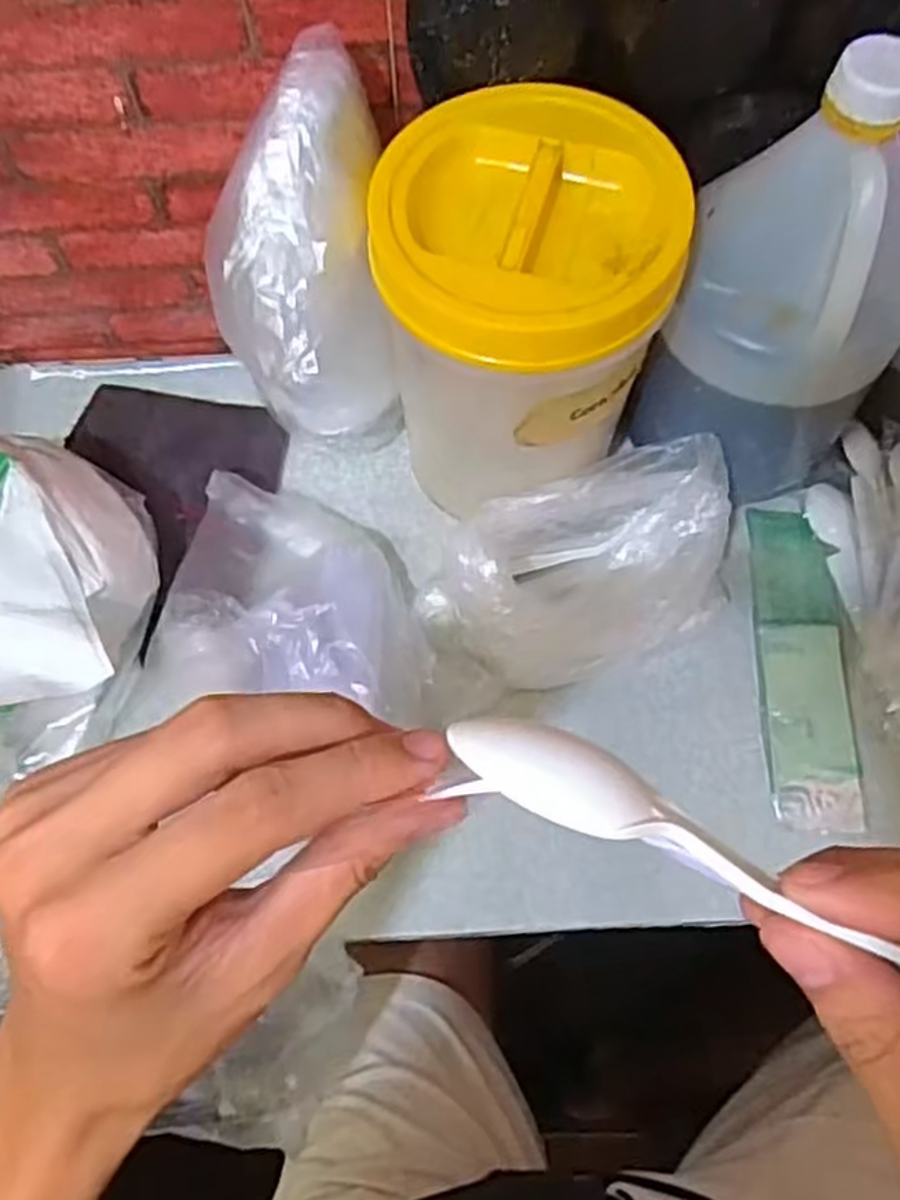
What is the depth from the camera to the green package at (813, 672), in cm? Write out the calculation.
Edges: (783, 509), (820, 832)
Real span across the view ~ 21.5 cm
Span in pixels = sqrt((820 - 783)**2 + (832 - 509)**2) = 325 px
Focal length ~ 920 px
Depth = focal length * real span / span in pixels = 920 * 21.5 / 325 = 60.9 cm
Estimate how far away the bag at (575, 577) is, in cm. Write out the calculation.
Edges: (423, 611), (729, 483)
Real span across the view ~ 21.1 cm
Span in pixels = sqrt((729 - 423)**2 + (611 - 483)**2) = 332 px
Depth = focal length * real span / span in pixels = 920 * 21.1 / 332 = 58.5 cm
